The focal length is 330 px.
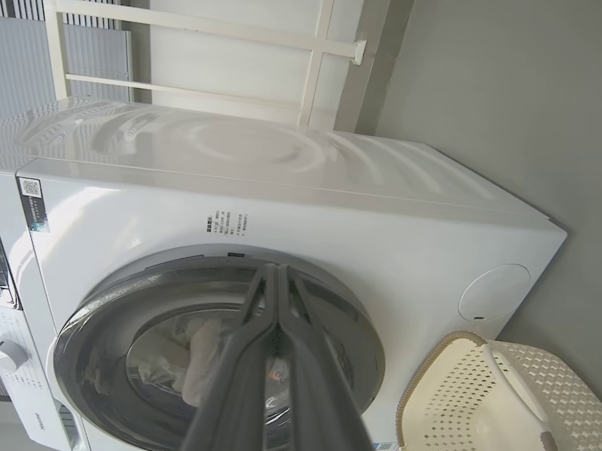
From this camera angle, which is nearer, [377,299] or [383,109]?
[377,299]

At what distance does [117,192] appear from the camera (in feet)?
0.972

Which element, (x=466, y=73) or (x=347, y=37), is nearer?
(x=466, y=73)

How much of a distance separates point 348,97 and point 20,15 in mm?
1027

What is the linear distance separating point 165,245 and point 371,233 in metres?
0.221

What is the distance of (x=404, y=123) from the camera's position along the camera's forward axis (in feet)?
2.840

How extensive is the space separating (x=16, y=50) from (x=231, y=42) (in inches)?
26.42

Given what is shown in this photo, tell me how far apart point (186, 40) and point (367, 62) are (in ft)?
1.774

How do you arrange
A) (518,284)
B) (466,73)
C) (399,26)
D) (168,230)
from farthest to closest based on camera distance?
(399,26) → (466,73) → (518,284) → (168,230)

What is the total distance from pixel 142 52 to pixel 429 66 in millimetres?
806

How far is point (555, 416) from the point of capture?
1.031 ft

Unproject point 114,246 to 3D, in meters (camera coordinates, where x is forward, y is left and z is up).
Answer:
(0.320, 0.193, -0.022)

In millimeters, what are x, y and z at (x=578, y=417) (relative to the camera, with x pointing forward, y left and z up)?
(320, -263, -182)

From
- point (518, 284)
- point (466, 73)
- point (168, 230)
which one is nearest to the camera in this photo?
point (168, 230)

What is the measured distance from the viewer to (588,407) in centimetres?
33.7

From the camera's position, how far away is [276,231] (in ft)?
1.131

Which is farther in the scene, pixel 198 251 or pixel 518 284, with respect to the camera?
pixel 518 284

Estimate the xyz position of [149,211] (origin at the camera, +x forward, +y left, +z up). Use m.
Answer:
(0.311, 0.151, 0.014)

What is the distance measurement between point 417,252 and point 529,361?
166 millimetres

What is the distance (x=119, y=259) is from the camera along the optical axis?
12.91 inches

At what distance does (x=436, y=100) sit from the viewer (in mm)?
758

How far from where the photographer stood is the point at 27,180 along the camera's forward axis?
27.4cm

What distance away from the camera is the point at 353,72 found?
102.8cm
